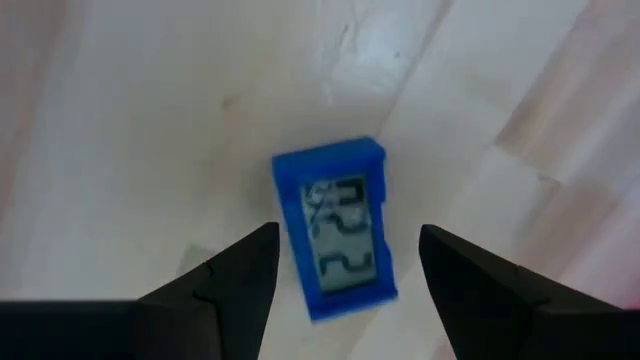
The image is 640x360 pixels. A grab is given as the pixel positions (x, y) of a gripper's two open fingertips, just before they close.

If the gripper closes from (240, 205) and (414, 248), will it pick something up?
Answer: Yes

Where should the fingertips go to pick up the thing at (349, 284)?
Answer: [[257, 244], [410, 209]]

